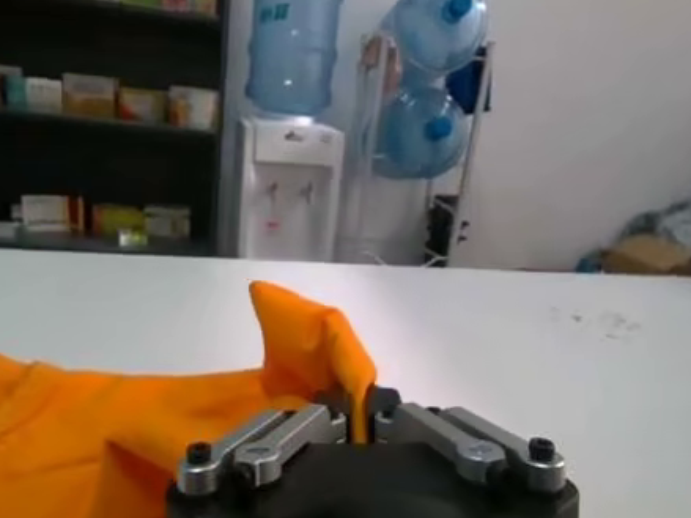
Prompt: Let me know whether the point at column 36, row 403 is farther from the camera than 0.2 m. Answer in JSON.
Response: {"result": true}

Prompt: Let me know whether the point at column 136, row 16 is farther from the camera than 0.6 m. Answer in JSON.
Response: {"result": true}

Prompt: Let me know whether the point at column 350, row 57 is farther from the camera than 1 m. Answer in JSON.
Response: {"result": true}

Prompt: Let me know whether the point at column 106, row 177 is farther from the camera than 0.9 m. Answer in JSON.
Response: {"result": true}

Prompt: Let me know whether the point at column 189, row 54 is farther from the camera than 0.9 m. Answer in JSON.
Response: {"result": true}

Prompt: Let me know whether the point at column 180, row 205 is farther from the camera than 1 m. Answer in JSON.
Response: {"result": true}

